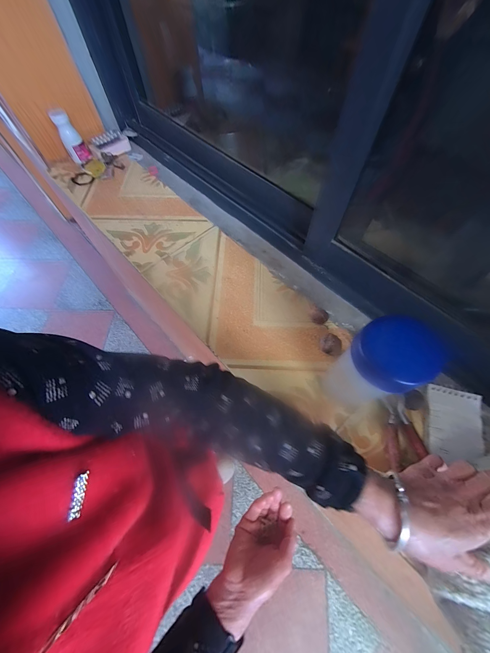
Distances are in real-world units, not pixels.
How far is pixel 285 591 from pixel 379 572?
0.428 metres

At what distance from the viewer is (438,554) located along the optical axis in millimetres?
227

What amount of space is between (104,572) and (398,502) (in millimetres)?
256

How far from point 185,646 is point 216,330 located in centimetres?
40.1

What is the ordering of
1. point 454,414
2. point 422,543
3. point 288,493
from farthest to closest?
point 288,493
point 454,414
point 422,543

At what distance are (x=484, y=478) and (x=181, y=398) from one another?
331 mm

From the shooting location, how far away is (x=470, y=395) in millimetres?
390

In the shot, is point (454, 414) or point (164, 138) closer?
point (454, 414)

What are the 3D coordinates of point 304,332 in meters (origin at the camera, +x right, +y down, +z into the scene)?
(0.111, 0.010, 0.457)

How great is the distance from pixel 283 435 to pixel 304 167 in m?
0.661

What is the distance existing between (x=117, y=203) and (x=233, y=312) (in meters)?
0.454

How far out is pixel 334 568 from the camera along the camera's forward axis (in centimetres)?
112.8

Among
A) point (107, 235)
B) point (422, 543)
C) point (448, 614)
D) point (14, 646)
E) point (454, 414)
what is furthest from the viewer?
point (107, 235)

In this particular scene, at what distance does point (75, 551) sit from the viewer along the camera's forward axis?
16.6 cm

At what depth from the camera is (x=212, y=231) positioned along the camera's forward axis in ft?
1.899

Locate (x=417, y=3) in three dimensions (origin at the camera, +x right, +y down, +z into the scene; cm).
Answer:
(14.6, -27.3, 20.9)

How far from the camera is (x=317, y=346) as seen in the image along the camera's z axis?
1.459ft

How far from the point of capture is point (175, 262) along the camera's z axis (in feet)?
1.777

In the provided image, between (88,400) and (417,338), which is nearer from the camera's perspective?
(88,400)

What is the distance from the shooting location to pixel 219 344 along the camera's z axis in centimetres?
44.7

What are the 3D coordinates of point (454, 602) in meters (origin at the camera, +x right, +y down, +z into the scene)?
(0.227, 0.299, 0.268)

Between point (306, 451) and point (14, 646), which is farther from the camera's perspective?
point (306, 451)

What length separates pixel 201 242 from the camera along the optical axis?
568 millimetres
